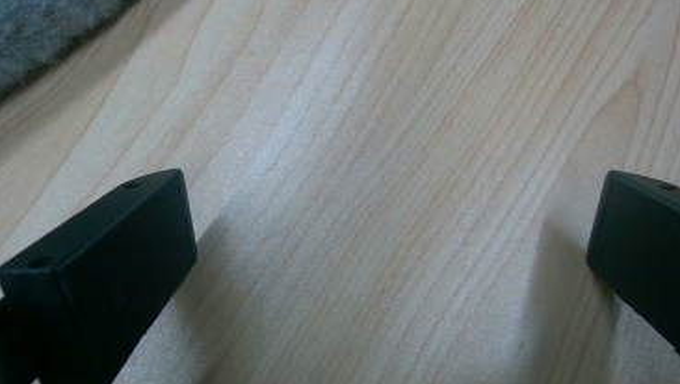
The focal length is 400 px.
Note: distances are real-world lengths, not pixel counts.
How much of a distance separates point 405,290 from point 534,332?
0.097ft

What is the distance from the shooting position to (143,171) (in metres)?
0.107

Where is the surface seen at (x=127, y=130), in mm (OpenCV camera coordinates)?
(-57, -17, 111)

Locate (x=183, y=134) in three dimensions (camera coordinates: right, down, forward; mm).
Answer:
(-42, -15, 110)

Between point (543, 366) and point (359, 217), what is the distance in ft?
0.171

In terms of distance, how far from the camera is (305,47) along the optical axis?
120 mm

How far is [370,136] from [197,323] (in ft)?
0.202

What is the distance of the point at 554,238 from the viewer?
0.094m

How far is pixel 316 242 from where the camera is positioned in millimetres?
97

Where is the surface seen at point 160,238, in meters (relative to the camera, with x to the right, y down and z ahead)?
(-0.032, 0.008, 0.074)

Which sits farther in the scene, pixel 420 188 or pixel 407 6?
pixel 407 6

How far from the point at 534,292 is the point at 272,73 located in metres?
0.090

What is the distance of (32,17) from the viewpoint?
109 mm

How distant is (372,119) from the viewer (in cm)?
10.9

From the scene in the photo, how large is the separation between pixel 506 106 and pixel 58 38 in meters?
0.126

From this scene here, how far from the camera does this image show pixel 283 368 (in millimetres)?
87

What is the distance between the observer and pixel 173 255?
0.078m

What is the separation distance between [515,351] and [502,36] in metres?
0.089

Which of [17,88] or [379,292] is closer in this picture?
[379,292]

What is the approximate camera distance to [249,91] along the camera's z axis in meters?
0.115

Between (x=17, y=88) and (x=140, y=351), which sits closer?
(x=140, y=351)
